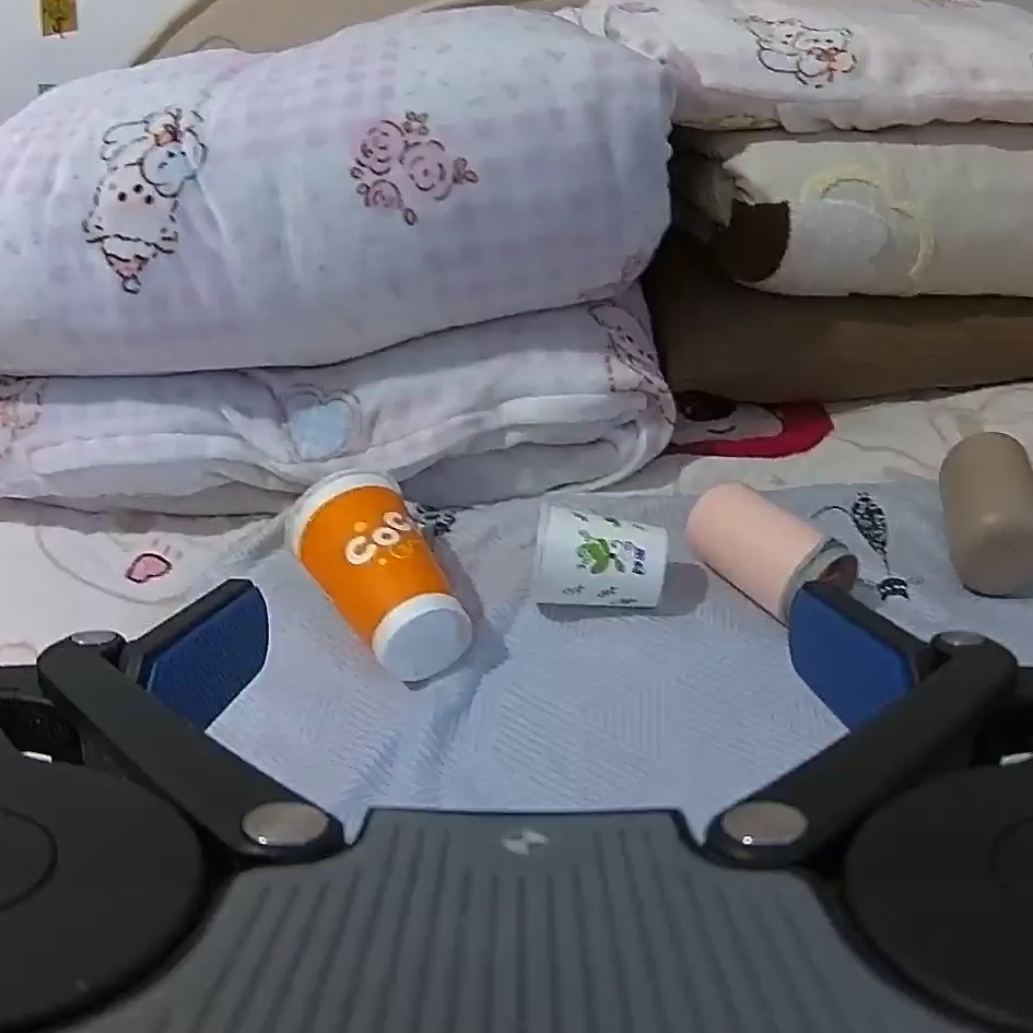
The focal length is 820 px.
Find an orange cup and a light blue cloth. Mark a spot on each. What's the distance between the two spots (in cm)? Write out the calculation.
Orange cup: at (360, 543), depth: about 49.9 cm
Light blue cloth: at (682, 706), depth: about 44.5 cm
Gap across the image: about 21.4 cm
Depth gap = 49.9 - 44.5 = 5.4 cm
Total distance = sqrt(gap across the image^2 + depth gap^2) = sqrt(21.4^2 + 5.4^2) = 22.1 cm
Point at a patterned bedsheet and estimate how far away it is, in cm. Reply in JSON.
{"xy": [32, 568], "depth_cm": 58.9}
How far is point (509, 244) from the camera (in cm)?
56.3
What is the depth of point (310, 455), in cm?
62.7
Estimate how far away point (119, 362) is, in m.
0.588
